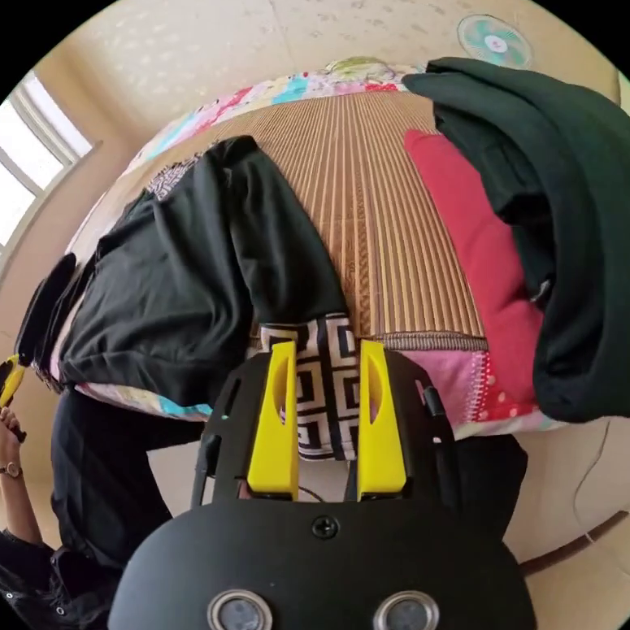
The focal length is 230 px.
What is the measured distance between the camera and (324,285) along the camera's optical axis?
18.5 centimetres

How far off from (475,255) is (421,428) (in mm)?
143

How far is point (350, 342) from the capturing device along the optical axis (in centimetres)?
15.5

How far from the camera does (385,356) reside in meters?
0.103

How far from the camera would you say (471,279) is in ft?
0.510

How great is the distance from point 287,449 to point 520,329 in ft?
0.472

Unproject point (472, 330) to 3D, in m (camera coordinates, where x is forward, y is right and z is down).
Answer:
(0.151, 0.122, 0.008)

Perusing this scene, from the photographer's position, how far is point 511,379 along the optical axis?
0.105 meters

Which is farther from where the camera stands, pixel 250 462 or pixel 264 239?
pixel 264 239

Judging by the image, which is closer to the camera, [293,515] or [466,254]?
[293,515]

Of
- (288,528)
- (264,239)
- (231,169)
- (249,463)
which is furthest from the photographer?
(231,169)

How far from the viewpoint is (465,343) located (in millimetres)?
148

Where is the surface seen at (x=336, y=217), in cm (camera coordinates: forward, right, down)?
(23.9, 2.3, -10.7)

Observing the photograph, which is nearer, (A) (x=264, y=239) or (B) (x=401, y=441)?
(B) (x=401, y=441)

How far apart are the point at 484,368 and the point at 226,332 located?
0.693ft

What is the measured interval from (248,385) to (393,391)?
59 mm

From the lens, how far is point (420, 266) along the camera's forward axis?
185 millimetres

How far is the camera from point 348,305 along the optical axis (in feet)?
0.603

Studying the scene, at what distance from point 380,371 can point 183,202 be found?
0.386 meters

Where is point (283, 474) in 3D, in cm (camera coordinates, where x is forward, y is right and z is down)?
(5.5, -1.0, 4.6)

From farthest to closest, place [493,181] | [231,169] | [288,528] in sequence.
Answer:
[231,169] > [493,181] > [288,528]

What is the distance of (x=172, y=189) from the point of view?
0.355 meters

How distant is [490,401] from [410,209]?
0.668 ft
